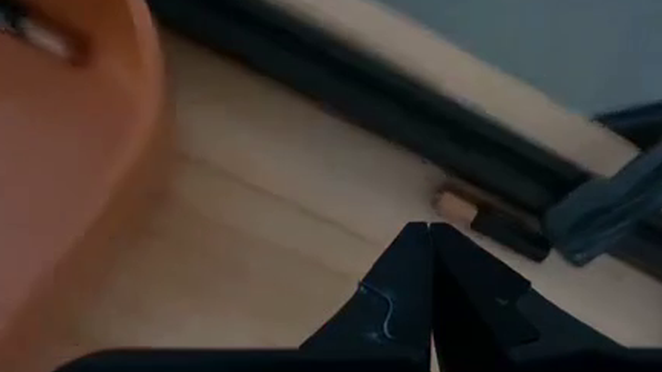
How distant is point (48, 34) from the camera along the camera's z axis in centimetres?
16.1

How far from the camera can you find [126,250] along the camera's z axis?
16.9 centimetres

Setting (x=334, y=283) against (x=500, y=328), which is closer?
(x=500, y=328)

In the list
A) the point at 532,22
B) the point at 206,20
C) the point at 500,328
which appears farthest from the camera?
the point at 532,22

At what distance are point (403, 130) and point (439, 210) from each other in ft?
0.11

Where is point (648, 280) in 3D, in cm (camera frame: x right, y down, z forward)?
(11.9, 3.6, 17.8)

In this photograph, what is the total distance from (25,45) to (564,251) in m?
0.18

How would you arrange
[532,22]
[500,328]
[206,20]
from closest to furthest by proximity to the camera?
[500,328], [206,20], [532,22]

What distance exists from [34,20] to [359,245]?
12.6 cm

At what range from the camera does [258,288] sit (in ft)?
0.56

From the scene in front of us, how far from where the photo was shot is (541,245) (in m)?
0.17

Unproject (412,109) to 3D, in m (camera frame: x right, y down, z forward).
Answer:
(0.027, -0.025, 0.158)

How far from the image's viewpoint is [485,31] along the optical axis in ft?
3.24

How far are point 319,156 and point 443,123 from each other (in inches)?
1.74

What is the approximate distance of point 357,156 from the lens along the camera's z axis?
0.570ft

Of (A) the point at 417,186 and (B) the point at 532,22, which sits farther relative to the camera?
(B) the point at 532,22

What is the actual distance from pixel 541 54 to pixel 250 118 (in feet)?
3.21

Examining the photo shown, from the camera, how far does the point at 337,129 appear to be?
0.569 feet

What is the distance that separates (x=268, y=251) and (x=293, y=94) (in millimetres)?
54

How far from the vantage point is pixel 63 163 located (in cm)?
16.6

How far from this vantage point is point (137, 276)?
0.17 metres

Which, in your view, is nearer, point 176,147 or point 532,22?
point 176,147

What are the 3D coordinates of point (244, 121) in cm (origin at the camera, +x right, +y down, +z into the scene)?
(-2.9, -2.2, 17.2)
